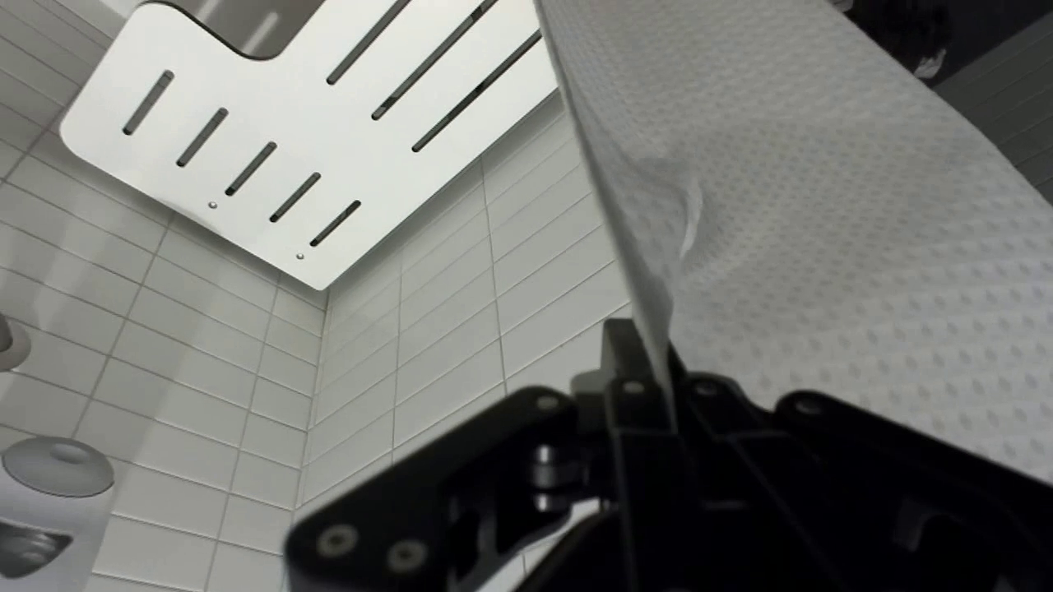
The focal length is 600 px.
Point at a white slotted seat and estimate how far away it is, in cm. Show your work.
Position in the image: (248, 141)
Opposite edges: (65, 145), (491, 145)
Span in the image = 491 - 65 = 426 px
True span: about 72.7 cm
Depth = focal length * true span / span in the image = 600 * 72.7 / 426 = 102.4 cm
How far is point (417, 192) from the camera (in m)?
1.17
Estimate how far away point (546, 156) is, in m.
1.01
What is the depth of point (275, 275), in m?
1.29
